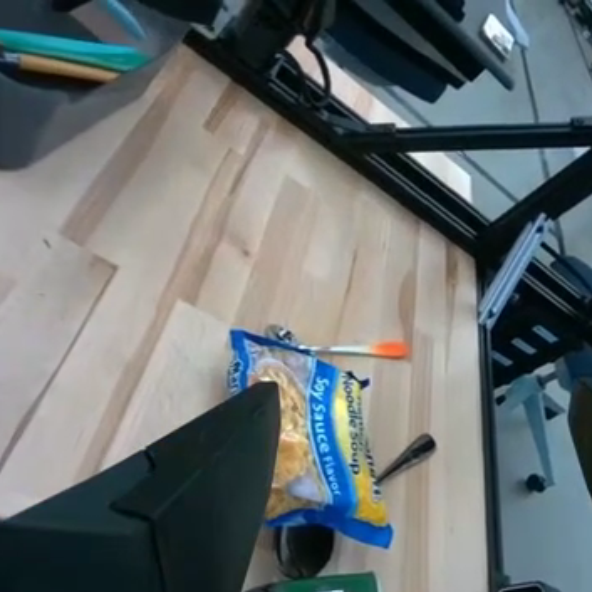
fingertip-to-yellow-and-blue ramen packet lateral offset: left 42 mm
the yellow-and-blue ramen packet forward offset from fingertips along the gripper's axis: 177 mm
Fingers up or down in cam image for the yellow-and-blue ramen packet: down
